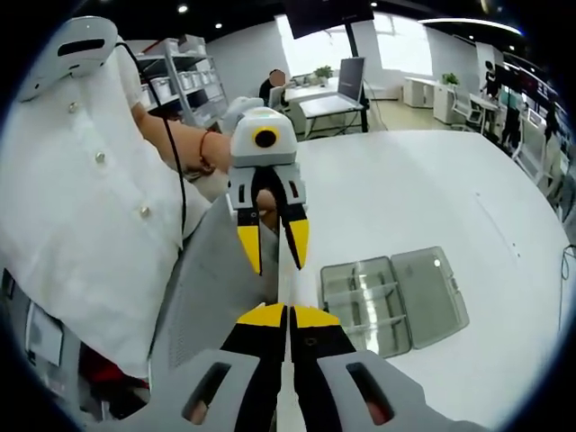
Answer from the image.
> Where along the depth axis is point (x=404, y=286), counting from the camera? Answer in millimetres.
250
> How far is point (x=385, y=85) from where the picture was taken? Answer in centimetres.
339.6
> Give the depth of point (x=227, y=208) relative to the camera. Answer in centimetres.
33.0
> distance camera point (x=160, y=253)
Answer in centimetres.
18.4
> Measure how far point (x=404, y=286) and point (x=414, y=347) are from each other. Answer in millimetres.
104
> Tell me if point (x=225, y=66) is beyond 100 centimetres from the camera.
Yes.
